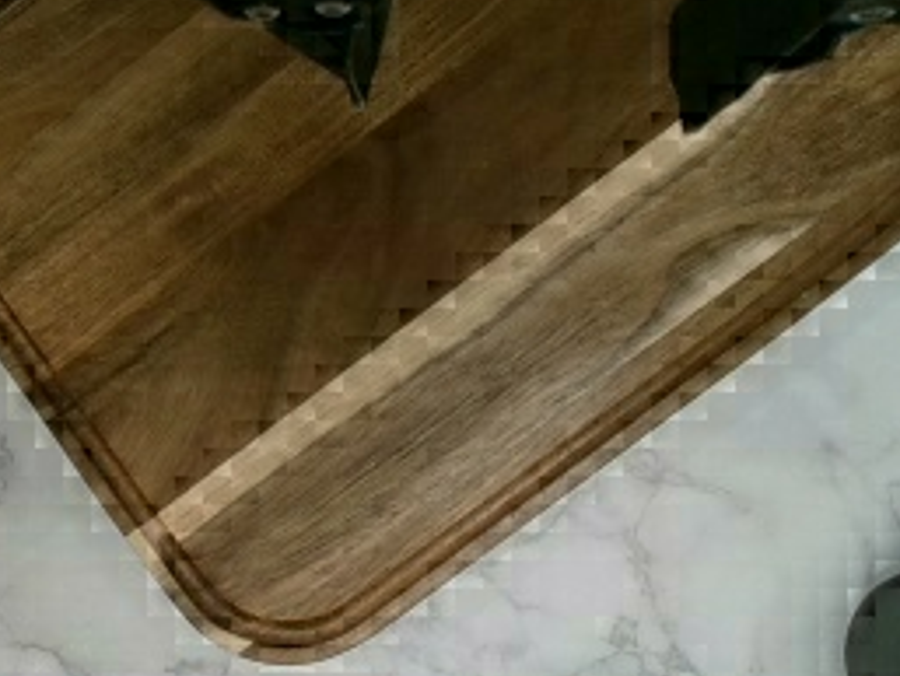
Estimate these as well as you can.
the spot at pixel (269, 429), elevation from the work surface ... 1.5 cm
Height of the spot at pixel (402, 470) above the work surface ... 1.5 cm
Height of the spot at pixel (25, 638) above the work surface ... 0.0 cm
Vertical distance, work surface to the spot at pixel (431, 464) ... 1.5 cm
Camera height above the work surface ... 45.2 cm
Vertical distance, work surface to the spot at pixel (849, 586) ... 0.0 cm
